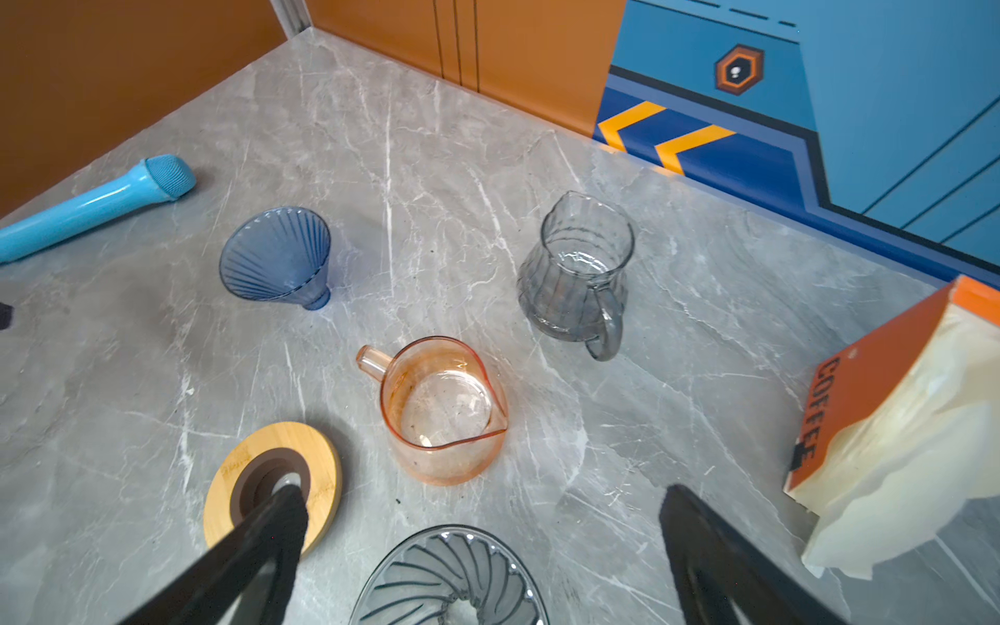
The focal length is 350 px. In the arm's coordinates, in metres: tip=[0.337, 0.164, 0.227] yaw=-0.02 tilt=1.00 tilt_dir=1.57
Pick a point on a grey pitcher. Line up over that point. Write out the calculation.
Grey pitcher: pixel (571, 276)
Going straight down, the gripper lands at: (492, 515)
Error right in the picture ~ 0.066 m
Error up in the picture ~ 0.155 m
Picture right, in the arm's axes = (cos(yaw), sin(yaw)) = (cos(-0.02), sin(-0.02)) = (1.000, -0.020)
Picture up, in the arm's axes = (-sin(yaw), cos(yaw)) = (0.020, 1.000)
Move = error right * picture right + error up * picture up = 0.066 * (1.000, -0.020) + 0.155 * (0.020, 1.000) = (0.069, 0.154) m
Goal = tip + move = (0.337, 0.164) + (0.069, 0.154) = (0.406, 0.318) m
Length of the move = sqrt(0.069**2 + 0.154**2) = 0.169 m
Lined up before the move (within 0.02 m)? 0.169 >= 0.02, so no
